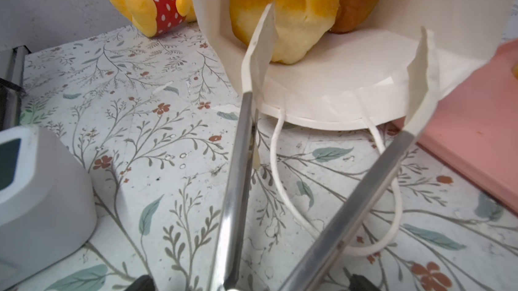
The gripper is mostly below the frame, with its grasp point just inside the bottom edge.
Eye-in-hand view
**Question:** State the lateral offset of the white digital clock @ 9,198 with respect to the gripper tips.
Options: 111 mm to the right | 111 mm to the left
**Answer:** 111 mm to the left

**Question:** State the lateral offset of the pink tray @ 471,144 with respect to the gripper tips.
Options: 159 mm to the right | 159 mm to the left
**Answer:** 159 mm to the right

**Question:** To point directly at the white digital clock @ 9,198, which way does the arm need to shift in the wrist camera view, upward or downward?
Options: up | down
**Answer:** up

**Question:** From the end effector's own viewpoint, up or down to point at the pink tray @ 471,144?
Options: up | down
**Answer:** up

